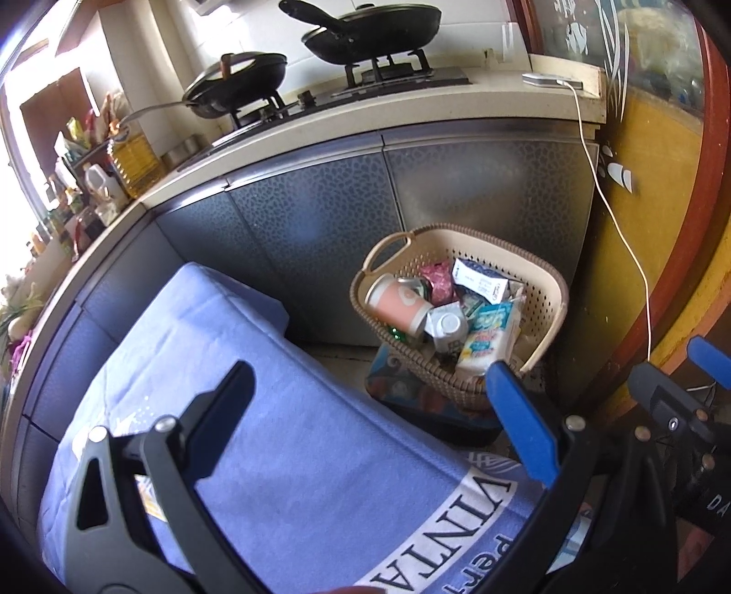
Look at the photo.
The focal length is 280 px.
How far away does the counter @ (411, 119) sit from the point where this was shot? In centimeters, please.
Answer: 36.3 cm
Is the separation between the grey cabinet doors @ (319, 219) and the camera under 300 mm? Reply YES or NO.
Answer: NO
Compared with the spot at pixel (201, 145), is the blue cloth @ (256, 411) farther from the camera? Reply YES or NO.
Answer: NO
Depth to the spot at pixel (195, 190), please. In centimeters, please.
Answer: 58.0 cm
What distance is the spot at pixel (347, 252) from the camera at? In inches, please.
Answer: 24.8 in
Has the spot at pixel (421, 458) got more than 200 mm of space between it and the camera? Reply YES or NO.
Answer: NO
